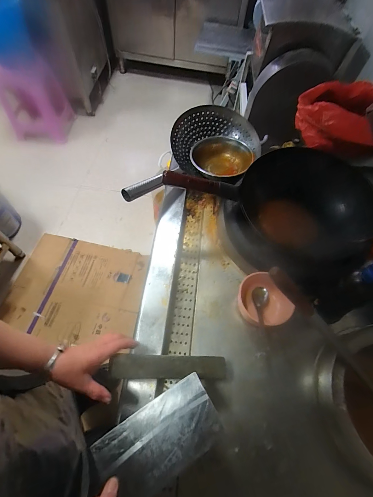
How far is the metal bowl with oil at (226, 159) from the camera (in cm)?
78.9
